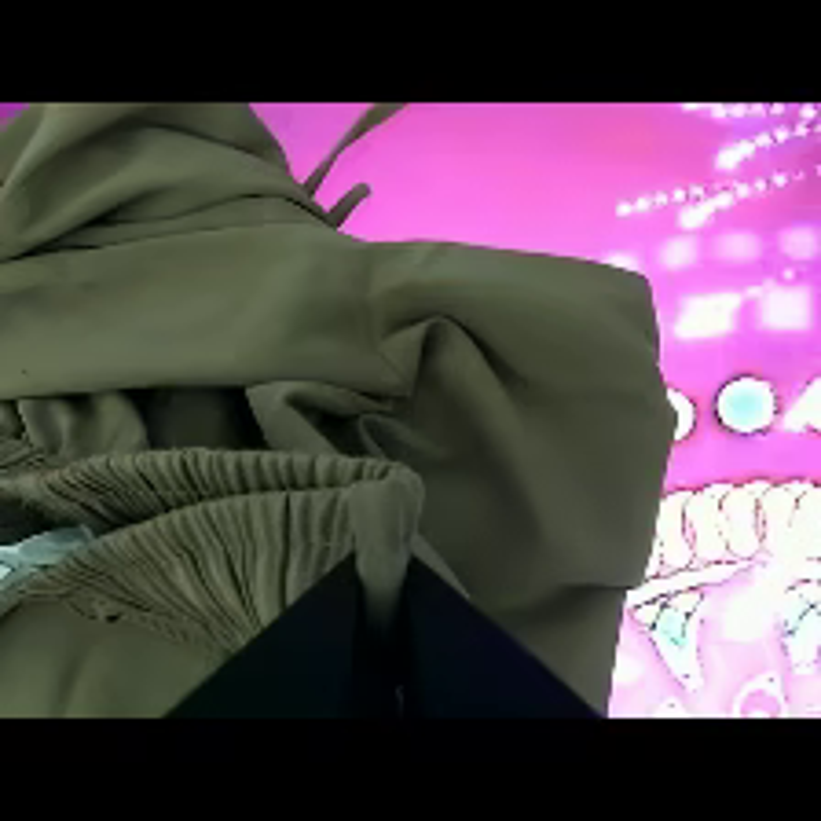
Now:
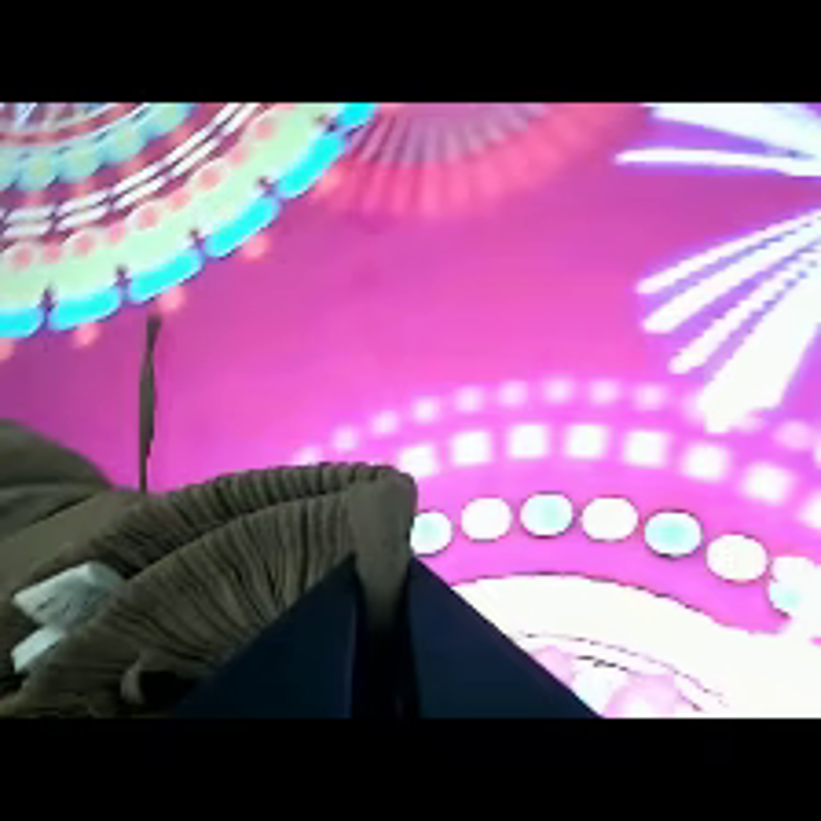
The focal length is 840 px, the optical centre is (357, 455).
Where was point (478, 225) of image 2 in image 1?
out of view
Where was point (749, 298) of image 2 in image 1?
out of view
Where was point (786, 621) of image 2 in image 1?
out of view
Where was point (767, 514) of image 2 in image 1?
out of view
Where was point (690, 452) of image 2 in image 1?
out of view
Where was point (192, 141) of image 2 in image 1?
out of view
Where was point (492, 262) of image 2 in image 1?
out of view
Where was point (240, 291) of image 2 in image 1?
out of view
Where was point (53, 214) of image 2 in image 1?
out of view
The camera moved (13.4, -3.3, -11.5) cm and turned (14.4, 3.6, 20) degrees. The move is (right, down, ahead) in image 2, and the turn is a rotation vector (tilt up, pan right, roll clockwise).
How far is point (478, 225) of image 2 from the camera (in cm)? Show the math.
Match in image 1: out of view, so can't triangulate
Estimated depth ≈ 54.0 cm
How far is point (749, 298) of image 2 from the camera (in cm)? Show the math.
Match in image 1: out of view, so can't triangulate
Estimated depth ≈ 48.7 cm
